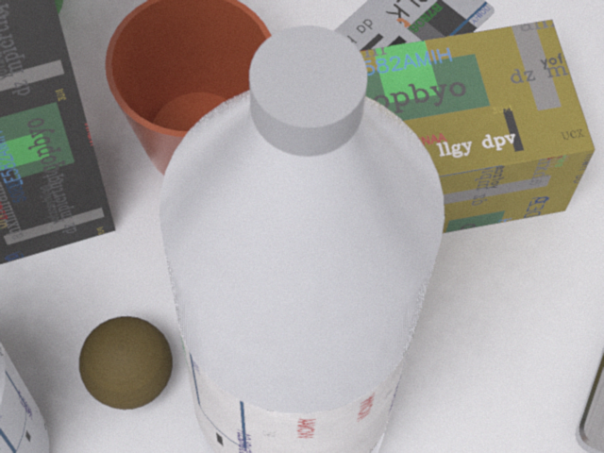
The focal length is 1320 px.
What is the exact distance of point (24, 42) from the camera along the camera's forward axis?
488mm

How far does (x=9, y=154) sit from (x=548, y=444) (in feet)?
0.92

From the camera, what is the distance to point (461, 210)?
0.64 metres

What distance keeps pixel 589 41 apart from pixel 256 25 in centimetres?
19.6

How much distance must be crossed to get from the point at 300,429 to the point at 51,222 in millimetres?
201

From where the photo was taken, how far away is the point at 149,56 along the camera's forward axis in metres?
0.65

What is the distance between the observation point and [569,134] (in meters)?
0.60

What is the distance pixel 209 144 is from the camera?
381mm

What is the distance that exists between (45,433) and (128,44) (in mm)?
185

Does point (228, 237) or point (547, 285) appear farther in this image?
point (547, 285)

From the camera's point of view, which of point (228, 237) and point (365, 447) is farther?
point (365, 447)

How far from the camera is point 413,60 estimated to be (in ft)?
2.03

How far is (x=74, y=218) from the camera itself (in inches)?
24.75

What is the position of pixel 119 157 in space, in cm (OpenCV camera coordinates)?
(-9.3, -3.5, 67.3)

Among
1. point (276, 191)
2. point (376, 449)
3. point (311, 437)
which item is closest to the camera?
point (276, 191)

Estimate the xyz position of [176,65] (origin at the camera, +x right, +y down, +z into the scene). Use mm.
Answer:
(-63, -81, 664)

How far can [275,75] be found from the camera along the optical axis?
0.34m
